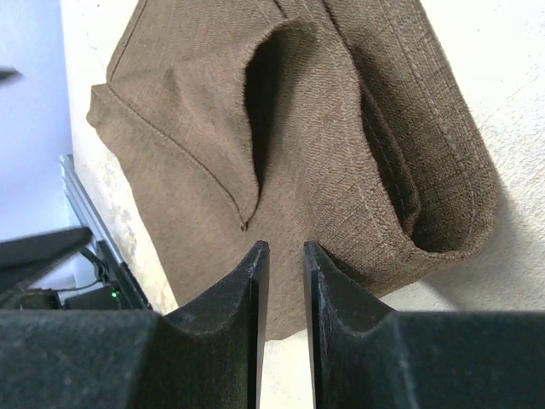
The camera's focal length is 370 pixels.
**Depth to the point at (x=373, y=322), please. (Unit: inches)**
3 inches

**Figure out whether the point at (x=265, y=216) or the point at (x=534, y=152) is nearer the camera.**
the point at (x=534, y=152)

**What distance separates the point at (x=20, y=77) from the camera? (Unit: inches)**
21 inches

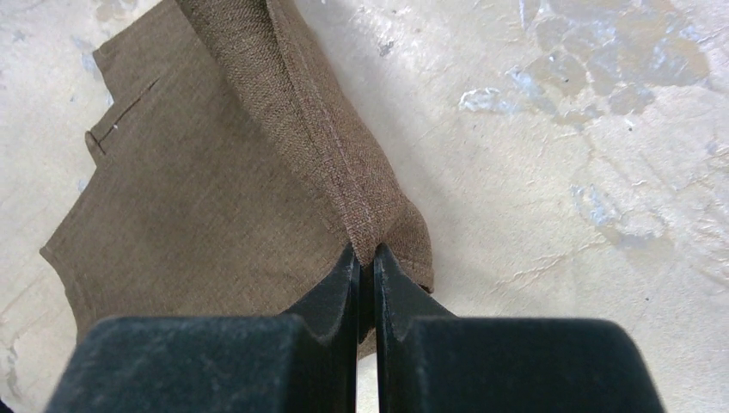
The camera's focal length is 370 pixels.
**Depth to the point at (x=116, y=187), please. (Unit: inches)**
10 inches

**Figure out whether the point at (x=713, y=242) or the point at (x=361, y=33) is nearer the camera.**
the point at (x=713, y=242)

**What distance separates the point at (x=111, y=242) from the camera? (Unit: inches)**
10 inches

